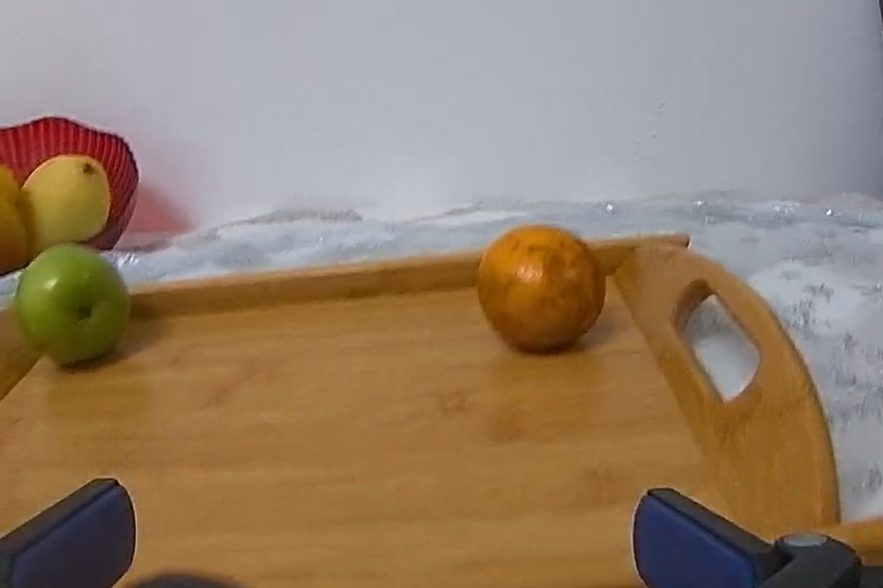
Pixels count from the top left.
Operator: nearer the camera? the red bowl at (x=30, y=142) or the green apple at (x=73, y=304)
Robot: the green apple
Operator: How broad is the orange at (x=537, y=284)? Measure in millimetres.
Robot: 50 millimetres
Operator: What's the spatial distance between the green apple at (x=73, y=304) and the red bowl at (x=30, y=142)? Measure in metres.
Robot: 0.409 metres
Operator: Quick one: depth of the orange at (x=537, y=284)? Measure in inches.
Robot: 12.4 inches
